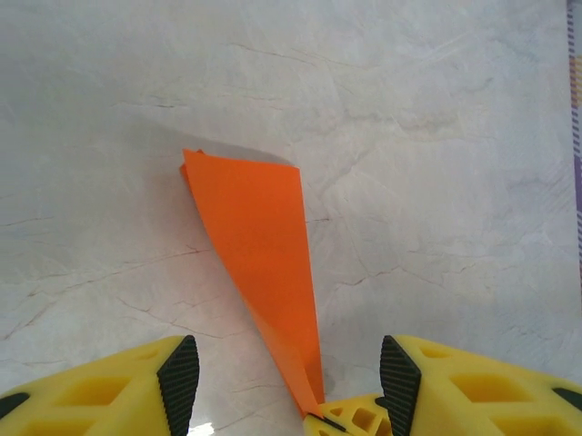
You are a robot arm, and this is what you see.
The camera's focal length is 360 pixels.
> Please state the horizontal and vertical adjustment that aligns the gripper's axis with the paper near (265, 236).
It's 0.5 inches to the left and 1.3 inches down.
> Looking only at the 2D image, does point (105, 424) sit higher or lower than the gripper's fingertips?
In the 2D image, point (105, 424) appears lower than the gripper's fingertips.
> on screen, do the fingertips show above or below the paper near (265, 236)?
In the 2D image, the fingertips are below the paper near (265, 236).
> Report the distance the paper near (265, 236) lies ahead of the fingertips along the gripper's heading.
4.9 inches or so.
